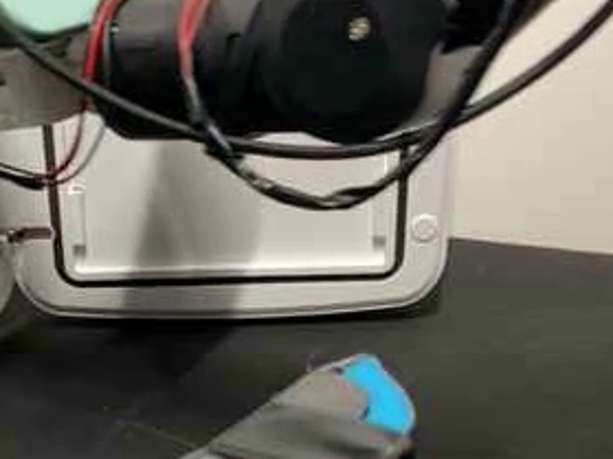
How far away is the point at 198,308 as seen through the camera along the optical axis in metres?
0.531

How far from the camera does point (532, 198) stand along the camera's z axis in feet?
2.281

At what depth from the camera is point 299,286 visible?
0.542 m

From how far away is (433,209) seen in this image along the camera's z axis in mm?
542

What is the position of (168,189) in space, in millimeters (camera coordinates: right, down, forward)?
(-75, -21, 527)

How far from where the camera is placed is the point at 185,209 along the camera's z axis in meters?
0.532

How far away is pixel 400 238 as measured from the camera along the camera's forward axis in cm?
54.9

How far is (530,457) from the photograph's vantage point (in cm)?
39.3

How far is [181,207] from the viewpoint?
1.742 ft

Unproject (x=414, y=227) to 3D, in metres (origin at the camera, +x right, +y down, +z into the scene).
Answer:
(0.059, -0.001, 0.546)

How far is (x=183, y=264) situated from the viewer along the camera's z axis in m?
0.539

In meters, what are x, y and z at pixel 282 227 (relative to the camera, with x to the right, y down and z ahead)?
(-0.014, -0.001, 0.546)
